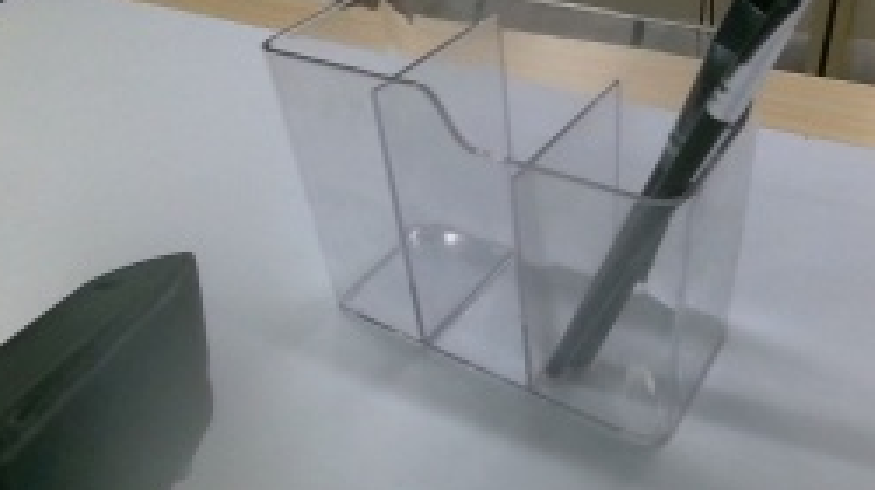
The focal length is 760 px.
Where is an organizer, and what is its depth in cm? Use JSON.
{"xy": [488, 257], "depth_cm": 20.7}
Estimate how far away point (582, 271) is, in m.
0.188
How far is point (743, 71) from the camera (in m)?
0.157
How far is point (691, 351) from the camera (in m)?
0.205
